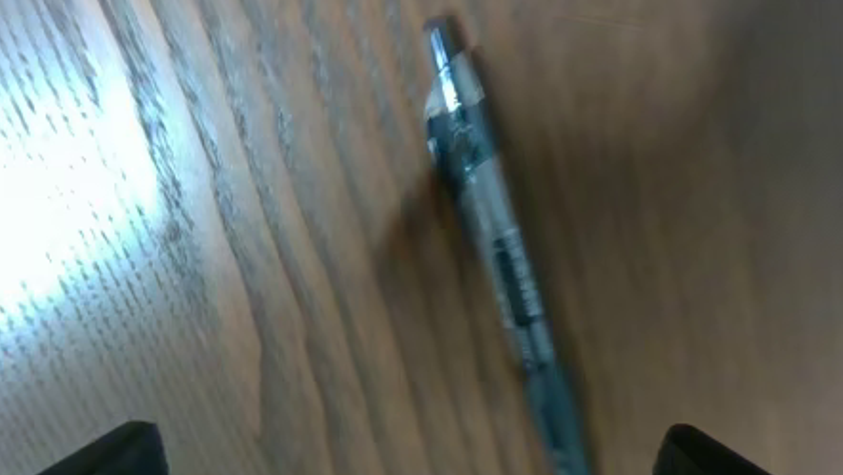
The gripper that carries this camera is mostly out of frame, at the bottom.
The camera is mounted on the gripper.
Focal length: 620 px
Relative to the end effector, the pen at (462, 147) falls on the right.
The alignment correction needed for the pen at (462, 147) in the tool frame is 15 mm right and 25 mm up.
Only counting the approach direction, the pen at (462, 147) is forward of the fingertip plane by 75 mm.
